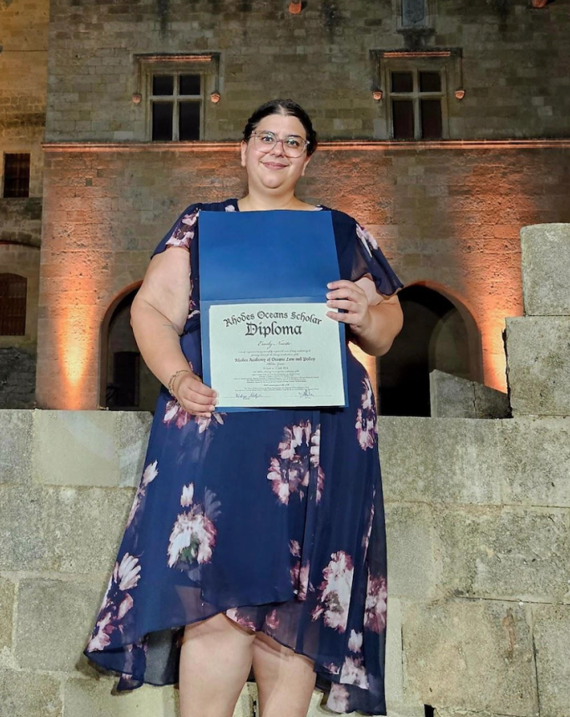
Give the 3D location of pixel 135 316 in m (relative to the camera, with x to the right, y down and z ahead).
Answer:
(-0.45, -0.13, 1.93)

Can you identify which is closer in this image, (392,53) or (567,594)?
(567,594)

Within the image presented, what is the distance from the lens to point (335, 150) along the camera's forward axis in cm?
1272

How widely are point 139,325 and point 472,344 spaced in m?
11.4

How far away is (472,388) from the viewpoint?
113 inches

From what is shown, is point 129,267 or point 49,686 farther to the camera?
point 129,267

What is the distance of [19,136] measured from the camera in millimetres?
19214

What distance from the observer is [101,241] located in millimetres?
12579

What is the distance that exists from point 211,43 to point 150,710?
520 inches

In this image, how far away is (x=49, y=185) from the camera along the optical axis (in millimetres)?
12691

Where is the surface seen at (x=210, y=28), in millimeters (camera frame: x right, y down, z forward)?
(-1549, -6868, 13084)

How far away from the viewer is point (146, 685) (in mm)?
2565

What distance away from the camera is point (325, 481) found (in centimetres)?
183

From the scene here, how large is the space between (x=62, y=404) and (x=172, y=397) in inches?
442

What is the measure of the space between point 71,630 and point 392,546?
134 cm

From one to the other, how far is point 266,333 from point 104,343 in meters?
11.5

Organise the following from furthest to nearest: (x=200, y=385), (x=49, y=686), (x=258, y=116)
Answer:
(x=49, y=686), (x=258, y=116), (x=200, y=385)

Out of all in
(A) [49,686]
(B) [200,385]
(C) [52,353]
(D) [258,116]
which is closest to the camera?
(B) [200,385]

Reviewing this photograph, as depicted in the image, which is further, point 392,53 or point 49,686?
point 392,53

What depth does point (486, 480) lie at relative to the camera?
2438 mm

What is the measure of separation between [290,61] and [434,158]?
354cm

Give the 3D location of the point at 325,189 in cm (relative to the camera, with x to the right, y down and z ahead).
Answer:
(81, -338, 1267)

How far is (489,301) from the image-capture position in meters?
12.3
